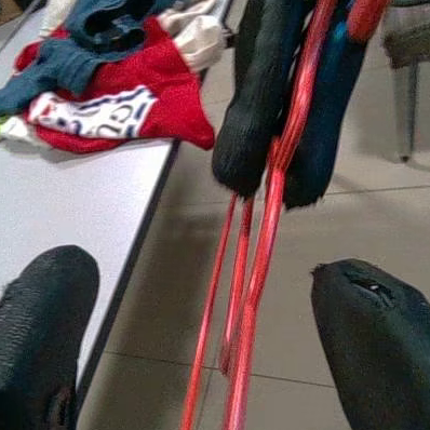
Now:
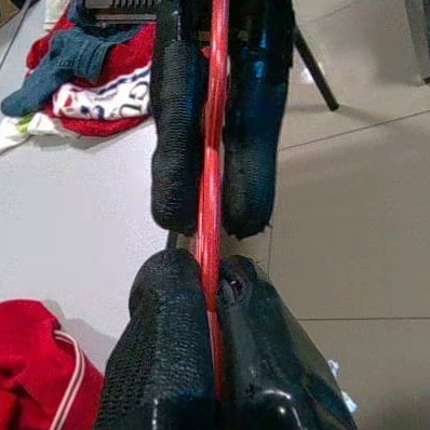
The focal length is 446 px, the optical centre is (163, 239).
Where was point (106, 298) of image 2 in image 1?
hidden
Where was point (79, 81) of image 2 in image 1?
[61, 92]
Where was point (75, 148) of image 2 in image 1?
[45, 159]
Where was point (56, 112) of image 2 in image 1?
[32, 120]
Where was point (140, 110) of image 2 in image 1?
[119, 134]
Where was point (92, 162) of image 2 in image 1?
[60, 177]
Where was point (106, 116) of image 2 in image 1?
[82, 132]
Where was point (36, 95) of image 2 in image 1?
[15, 98]
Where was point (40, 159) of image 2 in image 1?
[8, 164]
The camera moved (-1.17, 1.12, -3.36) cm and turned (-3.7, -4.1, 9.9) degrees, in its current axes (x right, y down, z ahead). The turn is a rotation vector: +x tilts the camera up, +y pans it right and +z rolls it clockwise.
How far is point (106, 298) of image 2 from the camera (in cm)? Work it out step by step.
In image 1: hidden, so can't triangulate
Depth by eye: about 48.3 cm
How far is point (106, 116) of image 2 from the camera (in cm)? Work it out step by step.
In image 1: (82, 132)
Lens distortion: small
Without the rotation = (82, 132) rotated by (3.7, 4.1, -9.9) degrees = (94, 116)
Disparity in x = 94 - 106 = -12 px
Pixels from centre = 94 - 163 = -69 px
Depth = (focal length * move right - pixels from centre * move ahead) / disparity = (446 * (-1.17) - (-69) * (-3.36)) / (-12) = (-521.82 - 231.84) / (-12) = -753.66 / (-12) = 62.8 cm
